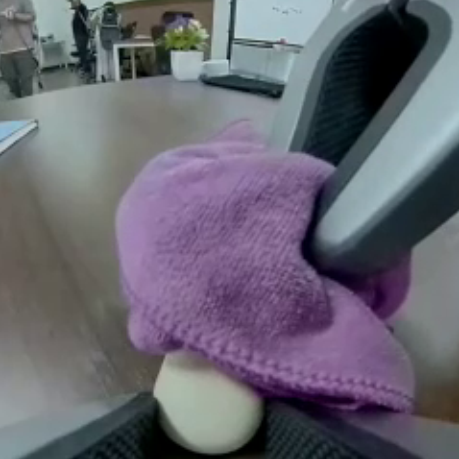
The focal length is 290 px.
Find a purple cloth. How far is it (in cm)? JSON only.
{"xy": [216, 219], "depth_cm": 7.0}
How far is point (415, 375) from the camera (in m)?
0.117
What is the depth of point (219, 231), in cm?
6.9
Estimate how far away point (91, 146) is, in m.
0.307
